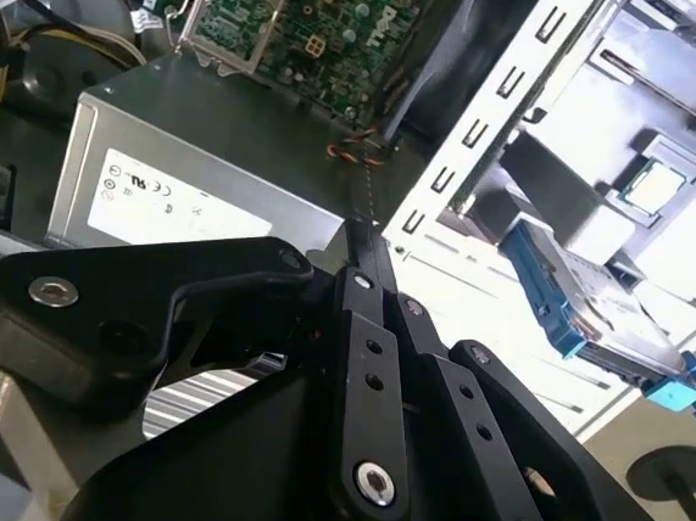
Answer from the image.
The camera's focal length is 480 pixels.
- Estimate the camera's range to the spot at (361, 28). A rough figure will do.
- About 31 centimetres
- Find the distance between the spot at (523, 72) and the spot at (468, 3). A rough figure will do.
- About 3 centimetres
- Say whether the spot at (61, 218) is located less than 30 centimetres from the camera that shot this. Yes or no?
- Yes
